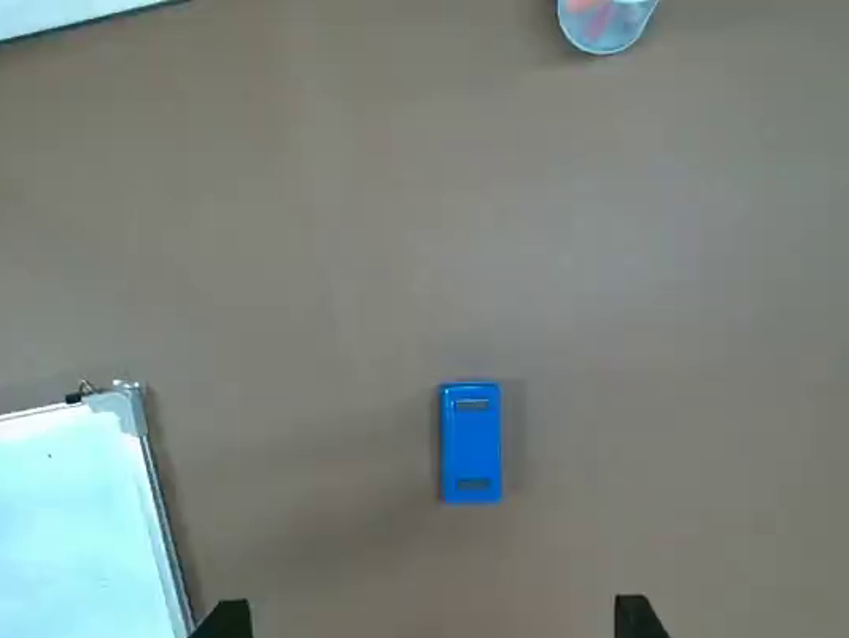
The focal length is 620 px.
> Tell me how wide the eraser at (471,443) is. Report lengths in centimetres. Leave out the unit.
6
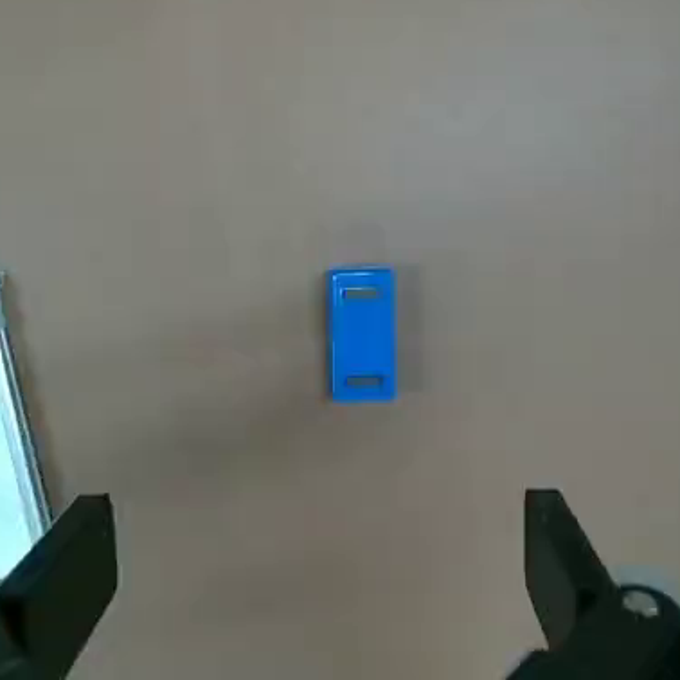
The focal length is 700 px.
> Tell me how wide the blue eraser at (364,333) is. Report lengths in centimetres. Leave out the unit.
5
